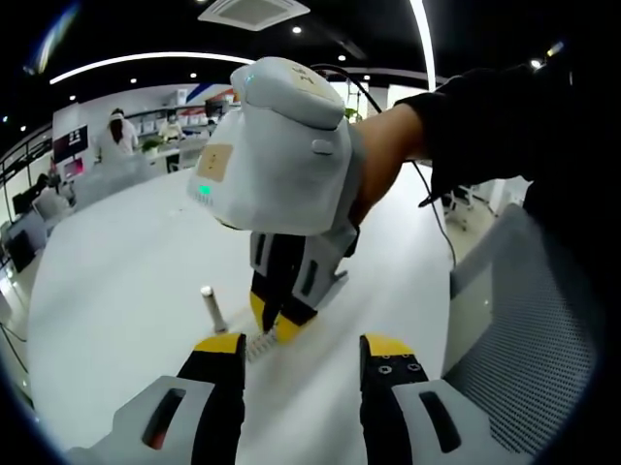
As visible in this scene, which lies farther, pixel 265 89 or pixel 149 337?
pixel 149 337

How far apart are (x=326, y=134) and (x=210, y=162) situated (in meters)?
0.05

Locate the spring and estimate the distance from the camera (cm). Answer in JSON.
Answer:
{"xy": [257, 347], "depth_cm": 17.7}

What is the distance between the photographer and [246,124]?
2.43 inches

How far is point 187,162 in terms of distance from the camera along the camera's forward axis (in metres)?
2.33

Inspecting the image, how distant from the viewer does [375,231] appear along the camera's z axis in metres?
0.40

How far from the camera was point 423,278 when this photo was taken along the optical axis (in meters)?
0.28

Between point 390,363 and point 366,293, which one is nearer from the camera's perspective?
point 390,363

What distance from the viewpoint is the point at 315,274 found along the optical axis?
13.4cm

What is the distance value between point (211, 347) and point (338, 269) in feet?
0.74

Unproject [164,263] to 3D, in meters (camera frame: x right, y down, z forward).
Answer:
(-0.231, 0.038, 0.273)

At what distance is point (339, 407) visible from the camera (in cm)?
12.8

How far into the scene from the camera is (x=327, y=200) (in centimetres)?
8.5

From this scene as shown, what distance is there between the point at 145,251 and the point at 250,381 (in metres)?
0.31

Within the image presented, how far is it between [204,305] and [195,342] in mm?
53

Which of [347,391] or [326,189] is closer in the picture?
[326,189]

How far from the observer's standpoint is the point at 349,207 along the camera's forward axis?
4.32 inches

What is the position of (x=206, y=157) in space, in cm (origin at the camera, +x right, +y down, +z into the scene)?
(-4.5, -3.7, 7.8)
